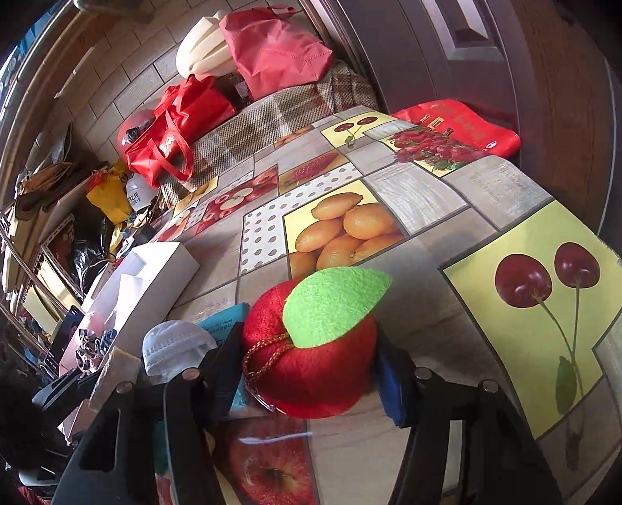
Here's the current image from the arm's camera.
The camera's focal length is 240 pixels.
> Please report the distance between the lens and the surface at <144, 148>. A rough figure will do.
60 cm, roughly.
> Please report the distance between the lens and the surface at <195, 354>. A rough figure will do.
12 cm, roughly.
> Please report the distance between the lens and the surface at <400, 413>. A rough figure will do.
6 cm, roughly.
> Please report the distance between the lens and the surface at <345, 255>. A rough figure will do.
18 cm, roughly.
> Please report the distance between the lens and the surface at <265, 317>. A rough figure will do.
10 cm, roughly.
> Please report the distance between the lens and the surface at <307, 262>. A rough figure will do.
20 cm, roughly.
